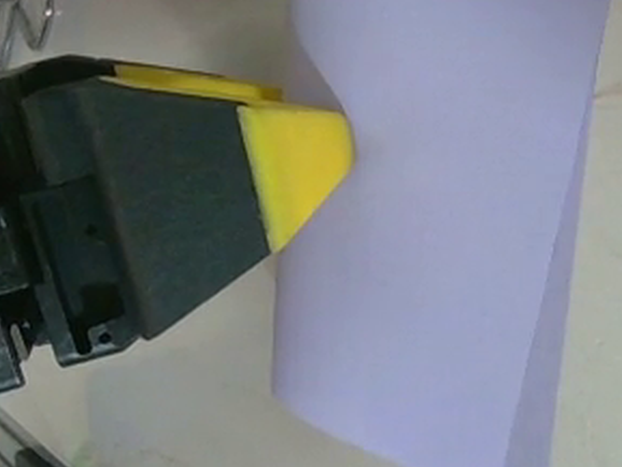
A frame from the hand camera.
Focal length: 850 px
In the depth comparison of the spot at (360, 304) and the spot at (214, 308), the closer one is the spot at (360, 304).
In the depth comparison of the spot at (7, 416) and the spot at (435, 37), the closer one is the spot at (435, 37).
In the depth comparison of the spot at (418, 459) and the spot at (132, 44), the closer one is the spot at (418, 459).
